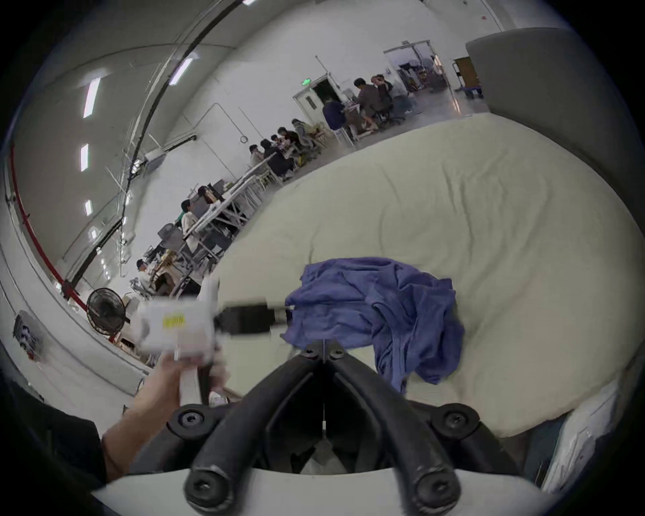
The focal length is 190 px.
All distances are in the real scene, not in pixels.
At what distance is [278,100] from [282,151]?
10.214ft

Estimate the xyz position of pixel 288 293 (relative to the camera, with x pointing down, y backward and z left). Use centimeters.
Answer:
(10.5, -55.0, 10.1)

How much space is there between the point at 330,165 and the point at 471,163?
989 mm

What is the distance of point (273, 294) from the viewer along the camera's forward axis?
58.6cm

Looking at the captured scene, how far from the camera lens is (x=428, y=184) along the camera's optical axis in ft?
1.75

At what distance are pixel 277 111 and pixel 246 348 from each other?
7.71 metres

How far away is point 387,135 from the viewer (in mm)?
3065

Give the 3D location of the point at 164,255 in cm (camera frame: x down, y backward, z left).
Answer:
(-5.4, -302.2, 321.2)

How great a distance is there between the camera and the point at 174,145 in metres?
5.53

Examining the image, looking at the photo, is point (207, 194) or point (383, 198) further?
point (207, 194)

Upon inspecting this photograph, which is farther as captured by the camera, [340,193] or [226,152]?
[226,152]

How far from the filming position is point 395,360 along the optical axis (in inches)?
10.56

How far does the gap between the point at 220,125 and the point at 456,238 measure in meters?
9.18

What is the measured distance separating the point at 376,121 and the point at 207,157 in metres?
7.92

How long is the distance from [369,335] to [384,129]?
4451mm

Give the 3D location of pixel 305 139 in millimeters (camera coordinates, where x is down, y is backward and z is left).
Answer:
(-3013, -4234, 435)

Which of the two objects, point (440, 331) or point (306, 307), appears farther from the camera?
point (306, 307)

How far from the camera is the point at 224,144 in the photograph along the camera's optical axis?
672.1 centimetres

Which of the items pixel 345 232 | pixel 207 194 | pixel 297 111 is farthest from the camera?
pixel 297 111

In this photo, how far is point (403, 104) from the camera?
3878 mm

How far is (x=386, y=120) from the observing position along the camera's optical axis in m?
3.52

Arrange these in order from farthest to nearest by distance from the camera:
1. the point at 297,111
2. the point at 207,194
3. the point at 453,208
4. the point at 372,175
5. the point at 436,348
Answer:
the point at 297,111
the point at 207,194
the point at 372,175
the point at 453,208
the point at 436,348

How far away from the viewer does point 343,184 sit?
0.88 metres
